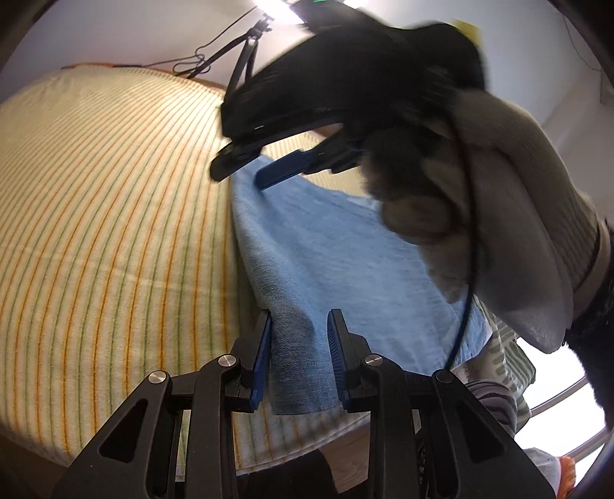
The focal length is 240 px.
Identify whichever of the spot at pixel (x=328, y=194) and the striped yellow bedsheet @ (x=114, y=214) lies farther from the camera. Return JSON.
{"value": "spot at pixel (x=328, y=194)"}
